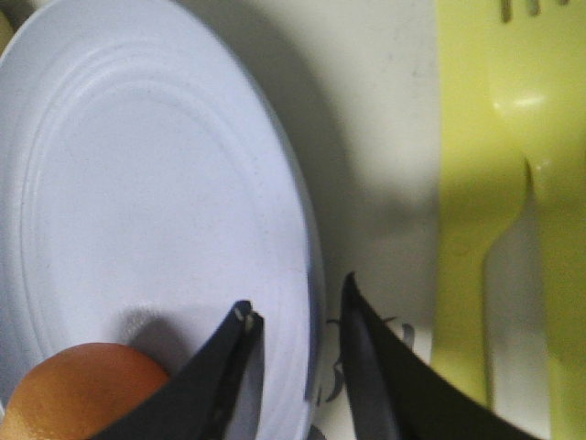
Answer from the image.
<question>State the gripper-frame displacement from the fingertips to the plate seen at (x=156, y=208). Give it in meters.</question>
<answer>Left 0.06m; up 0.00m; forward 0.08m.</answer>
